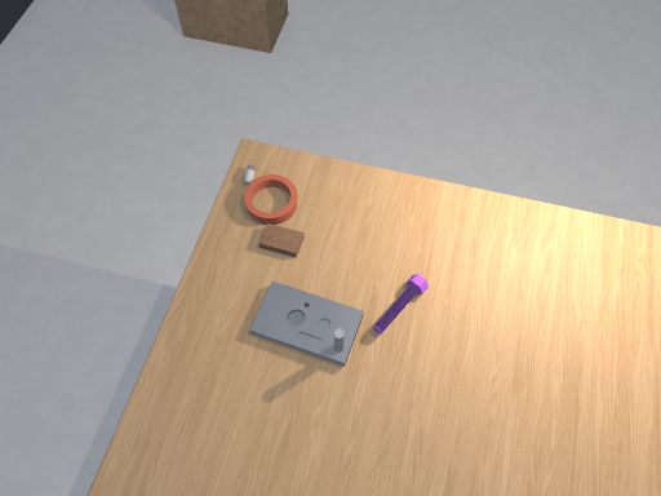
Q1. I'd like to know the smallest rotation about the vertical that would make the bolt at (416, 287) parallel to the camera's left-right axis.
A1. Approximately 49°

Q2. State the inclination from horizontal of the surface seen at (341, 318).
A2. Approximately 0°

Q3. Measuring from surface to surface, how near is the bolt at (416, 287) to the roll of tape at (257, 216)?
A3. Approximately 252 millimetres

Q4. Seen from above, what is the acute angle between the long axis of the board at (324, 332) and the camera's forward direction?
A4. Approximately 70°

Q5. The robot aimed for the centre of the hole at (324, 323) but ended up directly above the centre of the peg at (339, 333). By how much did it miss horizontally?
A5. Approximately 49 millimetres

